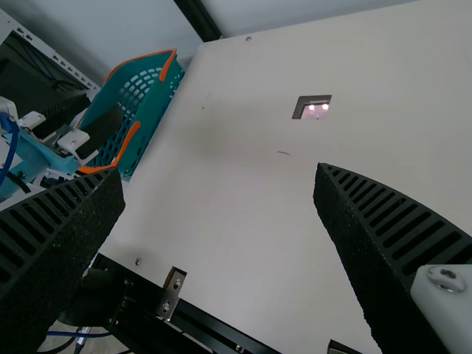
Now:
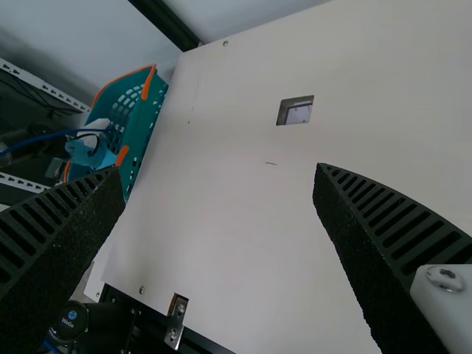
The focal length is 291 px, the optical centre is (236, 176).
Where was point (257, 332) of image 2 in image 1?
[254, 307]
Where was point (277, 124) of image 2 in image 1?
[293, 117]
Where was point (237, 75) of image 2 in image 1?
[256, 70]
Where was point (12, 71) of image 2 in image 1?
[25, 35]
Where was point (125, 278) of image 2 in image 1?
[120, 250]
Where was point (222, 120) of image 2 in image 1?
[237, 109]
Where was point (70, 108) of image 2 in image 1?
[75, 83]
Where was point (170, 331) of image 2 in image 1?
[164, 302]
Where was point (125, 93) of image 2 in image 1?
[139, 74]
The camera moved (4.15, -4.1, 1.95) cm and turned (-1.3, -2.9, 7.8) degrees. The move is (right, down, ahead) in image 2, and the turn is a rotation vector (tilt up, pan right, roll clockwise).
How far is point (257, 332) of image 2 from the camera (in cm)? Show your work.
Match in image 1: (254, 307)
Lens distortion: small
Corrected for the turn = (254, 307) rotated by (1.3, 2.9, -7.8) degrees = (286, 295)
Disparity in y = 295 − 332 = -37 px
Pixels from centre = 295 − 176 = 119 px
Depth = (focal length × move down − pixels from centre × move ahead) / disparity = (291 × (-4.1) − 119 × 1.95) / (-37) = (-1193.1 − 232.05) / (-37) = -1425.15 / (-37) = 38.5 cm
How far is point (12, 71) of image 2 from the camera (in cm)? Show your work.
Match in image 1: (25, 35)
Lens distortion: small
Corrected for the turn = (25, 35) rotated by (1.3, 2.9, -7.8) degrees = (28, 60)
Disparity in x = 28 − 12 = 16 px
Pixels from centre = 28 − 236 = -208 px
Depth = (focal length × move right − pixels from centre × move ahead) / disparity = (291 × 4.15 − (-208) × 1.95) / 16 = (1207.65 − (-405.6)) / 16 = 1613.25 / 16 = 100.8 cm
